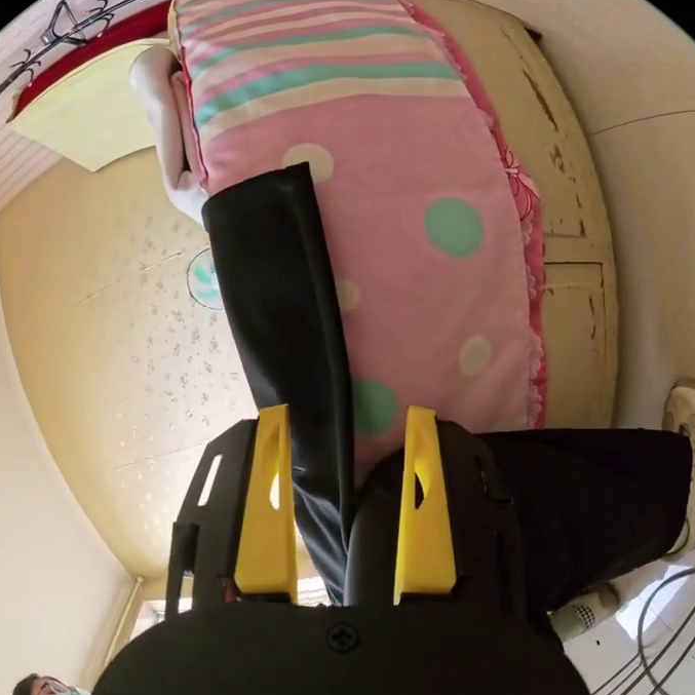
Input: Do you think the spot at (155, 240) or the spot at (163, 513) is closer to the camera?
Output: spot at (155, 240)
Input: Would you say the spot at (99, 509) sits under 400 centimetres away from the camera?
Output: Yes
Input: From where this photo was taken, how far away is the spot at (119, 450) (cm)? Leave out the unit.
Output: 183
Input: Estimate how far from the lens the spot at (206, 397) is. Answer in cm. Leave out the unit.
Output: 198
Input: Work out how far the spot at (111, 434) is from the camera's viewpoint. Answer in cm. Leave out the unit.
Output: 180
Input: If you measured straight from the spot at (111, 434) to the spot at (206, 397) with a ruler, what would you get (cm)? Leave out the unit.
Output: 93
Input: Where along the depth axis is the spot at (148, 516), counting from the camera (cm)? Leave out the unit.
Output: 196
